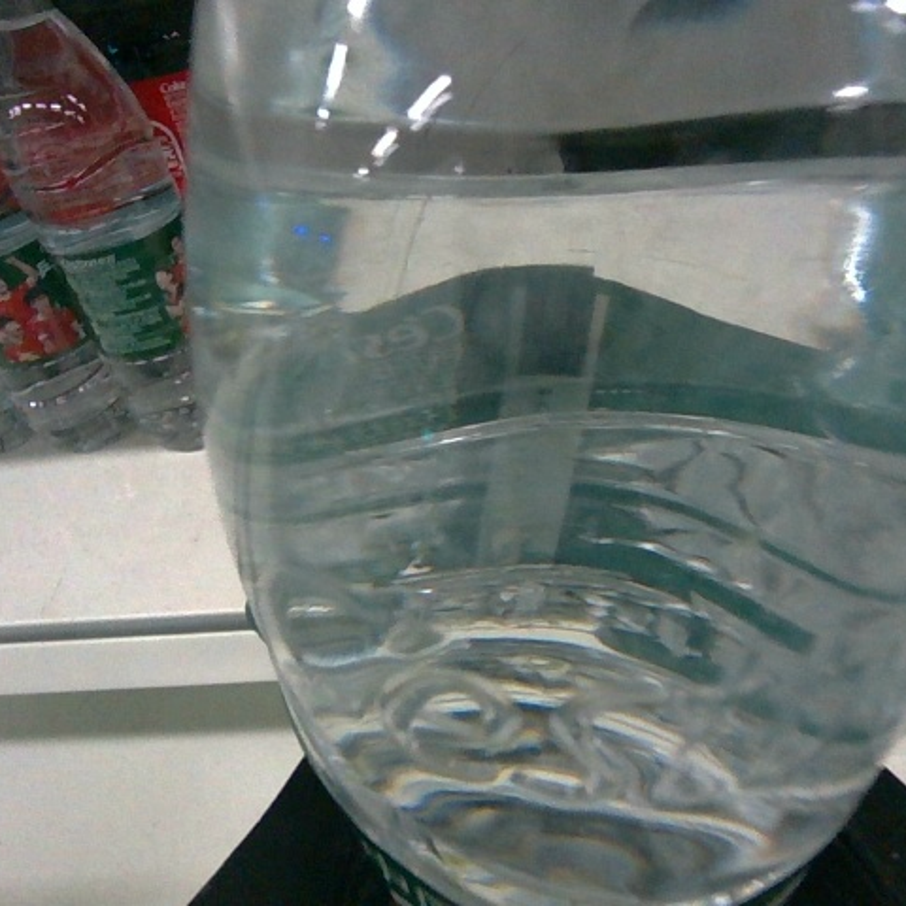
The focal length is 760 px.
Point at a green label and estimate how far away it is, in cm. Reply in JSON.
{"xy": [129, 284], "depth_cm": 33.3}
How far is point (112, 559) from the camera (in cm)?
35.3
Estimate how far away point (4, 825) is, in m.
0.529
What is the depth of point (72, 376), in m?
0.381
